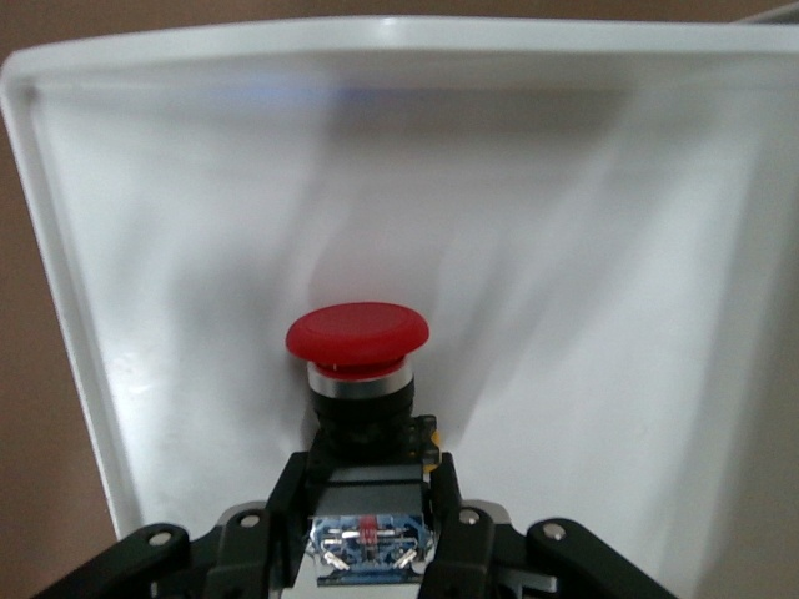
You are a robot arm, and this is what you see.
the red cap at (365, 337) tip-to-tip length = 1.5 inches.
